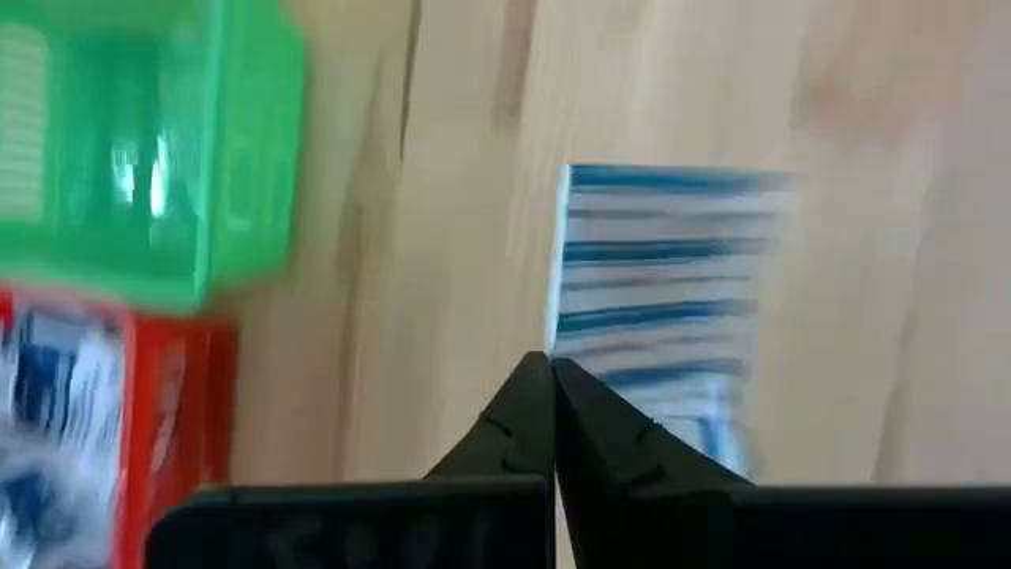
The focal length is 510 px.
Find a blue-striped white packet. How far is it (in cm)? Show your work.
Location: (668, 226)
Endpoints: (557, 308), (753, 322)
Size in pixels = sqrt((753 - 557)^2 + (322 - 308)^2) = 196 px
Real size: about 6.3 cm
Depth = focal length * real size / size in pixels = 510 * 6.3 / 196 = 16.4 cm
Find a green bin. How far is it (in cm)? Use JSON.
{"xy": [152, 84], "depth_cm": 21.5}
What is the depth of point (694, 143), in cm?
16.7
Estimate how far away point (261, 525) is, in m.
0.036
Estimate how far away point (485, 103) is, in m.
0.183
